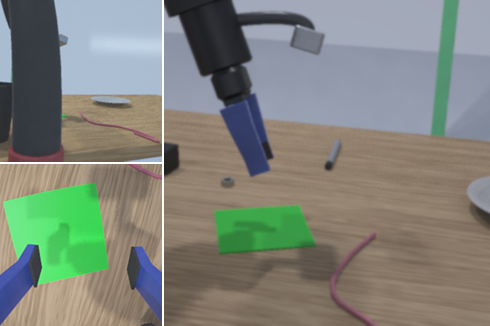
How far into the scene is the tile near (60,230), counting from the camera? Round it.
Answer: 0.21 m
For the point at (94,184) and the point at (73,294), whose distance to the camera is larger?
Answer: the point at (73,294)
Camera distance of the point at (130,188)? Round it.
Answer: 0.21 m
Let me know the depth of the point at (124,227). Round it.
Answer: 0.22 m
